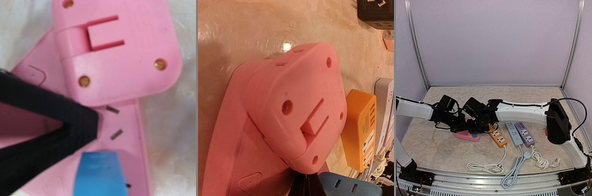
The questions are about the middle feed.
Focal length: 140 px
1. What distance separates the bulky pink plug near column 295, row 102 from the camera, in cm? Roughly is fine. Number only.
6
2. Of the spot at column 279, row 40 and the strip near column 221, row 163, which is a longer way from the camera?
spot at column 279, row 40
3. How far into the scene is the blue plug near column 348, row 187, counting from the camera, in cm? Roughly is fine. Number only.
8
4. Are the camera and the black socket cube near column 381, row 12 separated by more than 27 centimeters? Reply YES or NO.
NO
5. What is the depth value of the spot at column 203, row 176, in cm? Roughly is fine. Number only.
8
